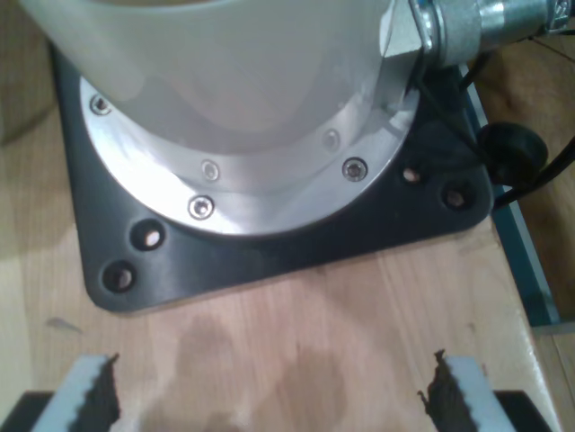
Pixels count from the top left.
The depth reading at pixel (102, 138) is 19.4 centimetres.
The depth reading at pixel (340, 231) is 19.4 centimetres.
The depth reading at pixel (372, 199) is 19.5 centimetres.
